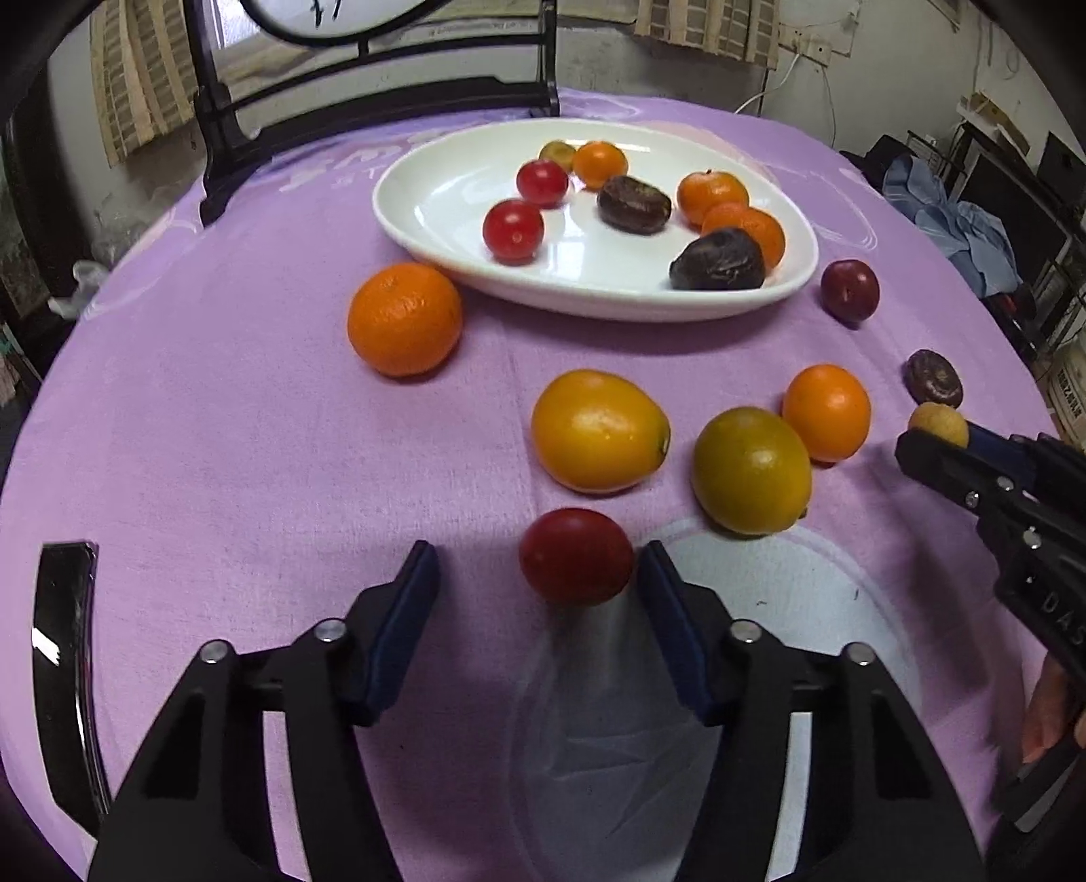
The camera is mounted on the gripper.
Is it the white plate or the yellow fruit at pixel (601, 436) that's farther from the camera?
the white plate

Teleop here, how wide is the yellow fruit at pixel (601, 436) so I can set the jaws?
around 4 cm

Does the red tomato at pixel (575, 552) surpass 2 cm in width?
yes

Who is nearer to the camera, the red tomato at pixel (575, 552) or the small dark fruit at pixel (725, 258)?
the red tomato

